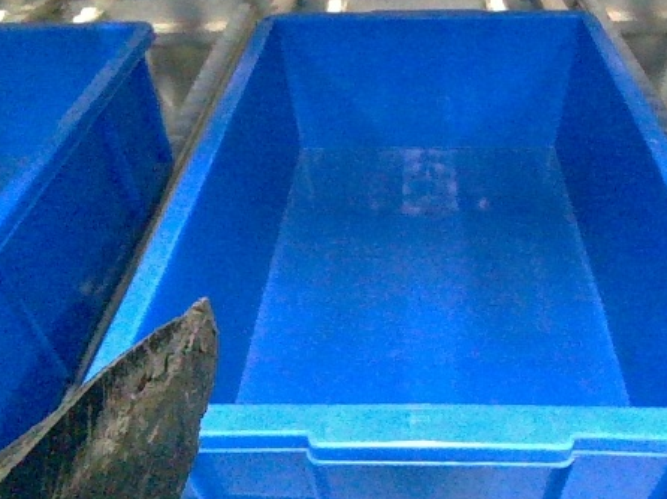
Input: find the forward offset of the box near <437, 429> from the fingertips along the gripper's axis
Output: 11.1 centimeters along the approach axis.
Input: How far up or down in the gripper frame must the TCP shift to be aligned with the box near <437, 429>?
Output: You'd move 16.1 centimeters down.
